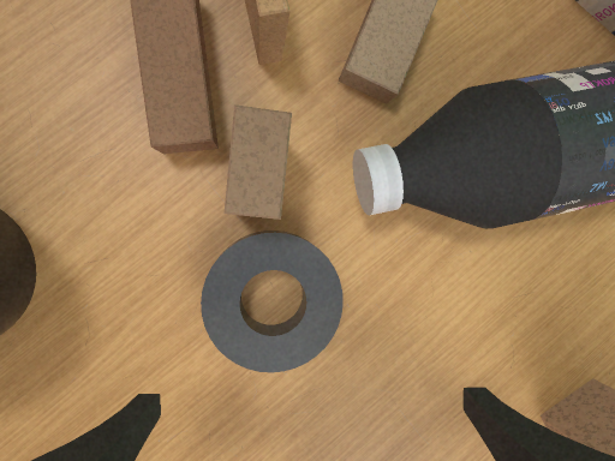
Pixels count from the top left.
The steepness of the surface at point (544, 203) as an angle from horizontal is 47 deg.
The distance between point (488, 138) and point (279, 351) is 5.2 in.
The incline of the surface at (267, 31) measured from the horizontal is 90 deg.
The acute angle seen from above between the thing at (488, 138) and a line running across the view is 11 deg.
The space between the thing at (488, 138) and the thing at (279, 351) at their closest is 1.1 in.
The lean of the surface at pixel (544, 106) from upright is 62 deg.
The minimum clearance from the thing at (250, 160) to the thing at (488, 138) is 1.3 in.
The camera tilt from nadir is 8 deg.
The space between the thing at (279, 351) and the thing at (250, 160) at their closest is 0.3 in.
